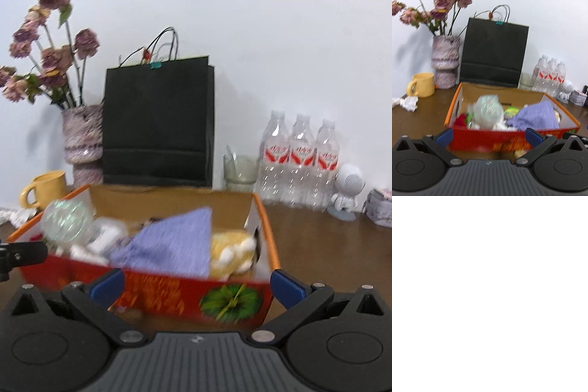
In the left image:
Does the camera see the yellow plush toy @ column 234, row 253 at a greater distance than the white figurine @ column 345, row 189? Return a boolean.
False

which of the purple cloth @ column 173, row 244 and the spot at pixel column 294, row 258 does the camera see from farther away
Farther: the spot at pixel column 294, row 258

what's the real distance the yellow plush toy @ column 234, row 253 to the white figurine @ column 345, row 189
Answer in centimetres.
My estimate is 38.5 cm.

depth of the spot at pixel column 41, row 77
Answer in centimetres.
Close to 36.1 cm.

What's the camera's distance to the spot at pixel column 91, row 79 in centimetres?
That's 56.3 cm.

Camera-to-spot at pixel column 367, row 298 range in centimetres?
Looks like 6.5 cm.

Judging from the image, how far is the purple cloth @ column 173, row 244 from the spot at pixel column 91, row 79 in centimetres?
Looks like 59.9 cm.

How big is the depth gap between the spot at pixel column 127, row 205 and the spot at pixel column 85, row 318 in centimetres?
The gap is 36.6 cm.

